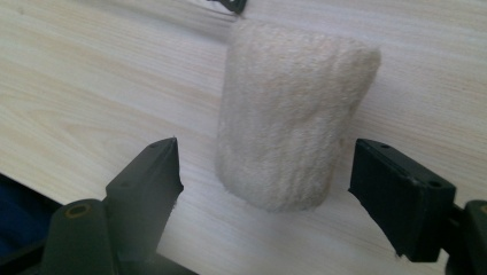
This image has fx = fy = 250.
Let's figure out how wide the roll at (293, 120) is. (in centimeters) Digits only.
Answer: 5.4
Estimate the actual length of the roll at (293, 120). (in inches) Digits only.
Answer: 3.0
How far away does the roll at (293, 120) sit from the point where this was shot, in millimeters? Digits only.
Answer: 98
